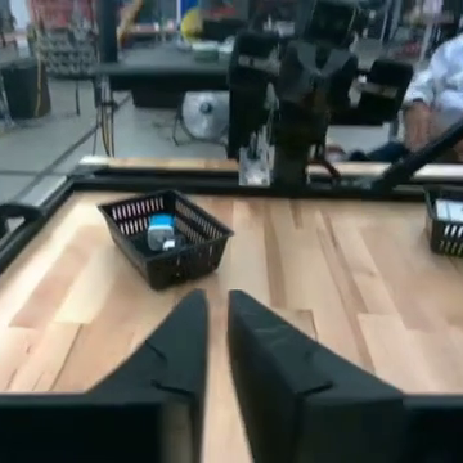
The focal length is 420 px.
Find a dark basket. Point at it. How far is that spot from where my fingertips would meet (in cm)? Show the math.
Where the fingertips would meet: at (218, 308), depth ≈ 11.0 cm
Dark basket: at (169, 268), depth ≈ 47.2 cm
Forward = object depth - fingertip depth = 47.2 - 11.0 = 36.2 cm
Right of the fingertips ≈ -2.2 cm
Down from the fingertips ≈ 1.8 cm
Distance = sqrt(forward^2 + right^2 + down^2) = sqrt(36.2^2 + (-2.2)^2 + 1.8^2) = 36.3 cm
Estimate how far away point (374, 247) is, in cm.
55.4
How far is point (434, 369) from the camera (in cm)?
37.5
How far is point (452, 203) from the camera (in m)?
0.581
